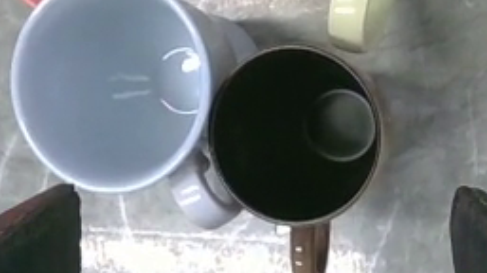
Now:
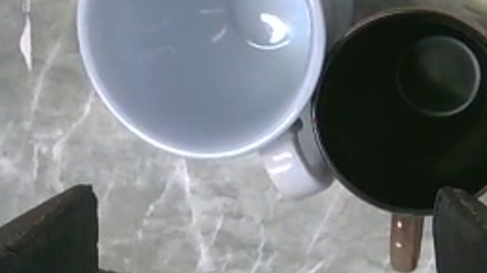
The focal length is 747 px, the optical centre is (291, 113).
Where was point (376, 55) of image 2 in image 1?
[277, 106]
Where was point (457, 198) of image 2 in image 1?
on the gripper
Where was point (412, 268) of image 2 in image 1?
out of view
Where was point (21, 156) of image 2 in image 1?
out of view
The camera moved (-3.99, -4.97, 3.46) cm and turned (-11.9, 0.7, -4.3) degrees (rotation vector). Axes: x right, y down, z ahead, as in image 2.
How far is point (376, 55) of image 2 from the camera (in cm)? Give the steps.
In image 1: (277, 106)
Lens distortion: small
Without the rotation = (277, 106) rotated by (11.9, -0.7, 4.3) degrees = (274, -53)
Parallax in y = -53 − 55 = -108 px
Pixels from centre = -53 − 113 = -166 px
Depth = (focal length × move down − pixels from centre × move ahead) / parallax = (747 × (-4.97) − (-166) × 3.46) / (-108) = (-3712.59 − (-574.36)) / (-108) = -3138.23 / (-108) = 29.1 cm
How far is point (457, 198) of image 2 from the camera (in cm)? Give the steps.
In image 1: it moves with the camera, so can't triangulate
Depth ≈ 13.5 cm
